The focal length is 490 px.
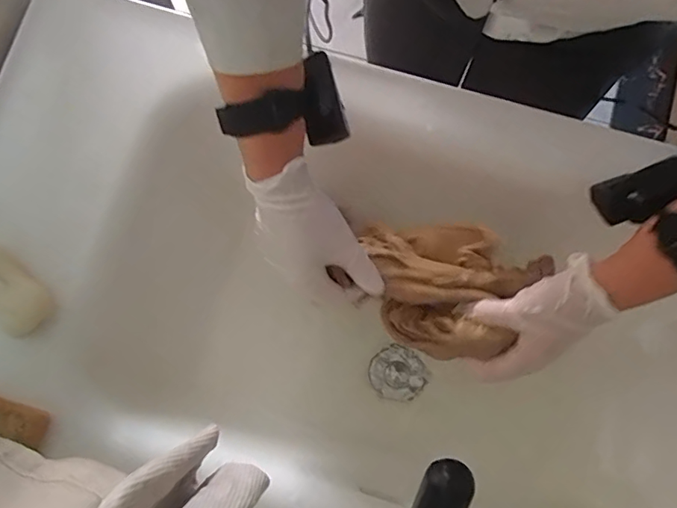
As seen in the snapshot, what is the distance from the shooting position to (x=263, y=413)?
520mm

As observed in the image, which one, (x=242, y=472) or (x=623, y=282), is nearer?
(x=242, y=472)

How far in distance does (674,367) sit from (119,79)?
1.953 feet

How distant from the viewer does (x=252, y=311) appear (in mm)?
549

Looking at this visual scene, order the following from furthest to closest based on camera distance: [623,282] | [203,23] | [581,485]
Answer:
[581,485], [623,282], [203,23]

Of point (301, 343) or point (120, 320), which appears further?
point (301, 343)

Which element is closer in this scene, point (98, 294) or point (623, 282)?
point (623, 282)

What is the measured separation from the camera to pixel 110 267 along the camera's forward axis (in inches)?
17.54

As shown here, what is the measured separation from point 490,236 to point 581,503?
26.3 centimetres

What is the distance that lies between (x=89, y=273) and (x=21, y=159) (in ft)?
0.41

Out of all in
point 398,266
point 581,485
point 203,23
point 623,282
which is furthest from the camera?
point 581,485

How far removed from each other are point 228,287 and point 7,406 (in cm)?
22.6

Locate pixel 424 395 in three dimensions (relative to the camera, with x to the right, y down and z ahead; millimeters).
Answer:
(92, 153, 541)

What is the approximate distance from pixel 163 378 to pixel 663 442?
1.555ft

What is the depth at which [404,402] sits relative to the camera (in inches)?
21.32

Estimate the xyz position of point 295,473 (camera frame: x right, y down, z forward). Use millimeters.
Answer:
(-38, 190, 427)

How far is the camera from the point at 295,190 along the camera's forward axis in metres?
0.36

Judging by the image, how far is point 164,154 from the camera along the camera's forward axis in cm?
46.4

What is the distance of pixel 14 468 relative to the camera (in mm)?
255

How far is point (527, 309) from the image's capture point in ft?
1.24

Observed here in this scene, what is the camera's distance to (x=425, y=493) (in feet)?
0.94

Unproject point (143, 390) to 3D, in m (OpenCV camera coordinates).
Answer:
(-0.184, 0.129, 0.458)

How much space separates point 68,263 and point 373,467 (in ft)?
1.17
